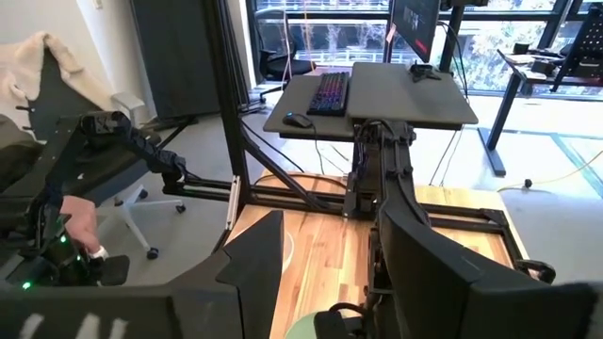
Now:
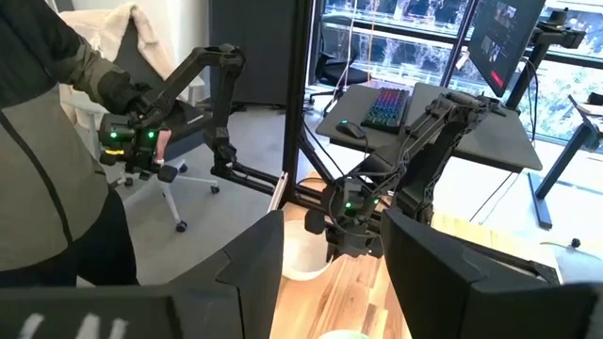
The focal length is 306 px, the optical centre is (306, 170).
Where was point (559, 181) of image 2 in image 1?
[504, 130]
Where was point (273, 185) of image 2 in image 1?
[229, 190]
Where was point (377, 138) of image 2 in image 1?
[324, 124]
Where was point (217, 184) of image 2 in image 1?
[181, 202]
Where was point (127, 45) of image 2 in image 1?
[49, 78]
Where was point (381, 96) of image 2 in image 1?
[322, 82]
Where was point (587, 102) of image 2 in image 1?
[513, 53]
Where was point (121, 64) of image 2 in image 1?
[44, 102]
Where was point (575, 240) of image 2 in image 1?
[527, 181]
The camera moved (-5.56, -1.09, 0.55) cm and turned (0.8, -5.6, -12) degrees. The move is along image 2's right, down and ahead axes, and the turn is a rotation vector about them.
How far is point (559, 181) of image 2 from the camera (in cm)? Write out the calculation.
Same point in image 1: (504, 130)
Lens distortion: small
With the camera's turn undone = (504, 130) rotated by (-0.8, 5.6, 12) degrees = (553, 180)
Parallax in x = 553 - 559 = -6 px, too small to triangulate
Estimated depth ≈ 301.8 cm
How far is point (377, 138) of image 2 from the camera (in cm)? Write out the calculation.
Same point in image 1: (324, 124)
Lens distortion: small
With the camera's turn undone = (324, 124) rotated by (-0.8, 5.6, 12) degrees = (363, 136)
Parallax in x = 363 - 377 = -14 px
Pixels from centre = 363 - 306 = 57 px
Depth = (focal length × move right - pixels from centre × move ahead) / parallax = (306 × (-5.56) - 57 × 0.55) / (-14) = (-1701.36 - 31.35) / (-14) = -1732.71 / (-14) = 123.8 cm
